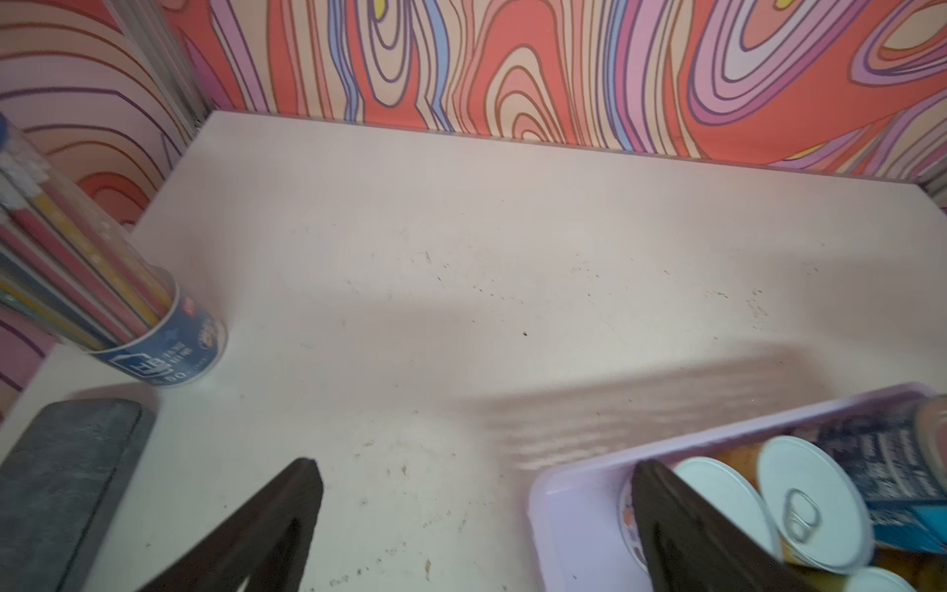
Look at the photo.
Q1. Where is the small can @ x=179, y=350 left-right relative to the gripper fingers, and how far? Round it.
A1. 9 inches left

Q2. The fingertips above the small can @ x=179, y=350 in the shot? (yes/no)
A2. No

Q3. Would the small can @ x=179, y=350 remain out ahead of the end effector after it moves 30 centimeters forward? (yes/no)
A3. No

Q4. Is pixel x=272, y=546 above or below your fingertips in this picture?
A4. Below

